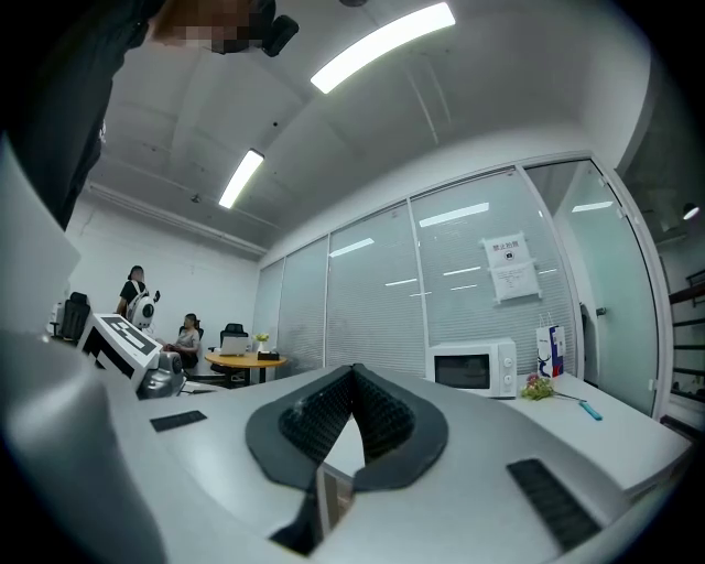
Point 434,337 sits 110 cm from the camera.
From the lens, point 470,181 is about 115 cm away.
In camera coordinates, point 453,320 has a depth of 106 cm.
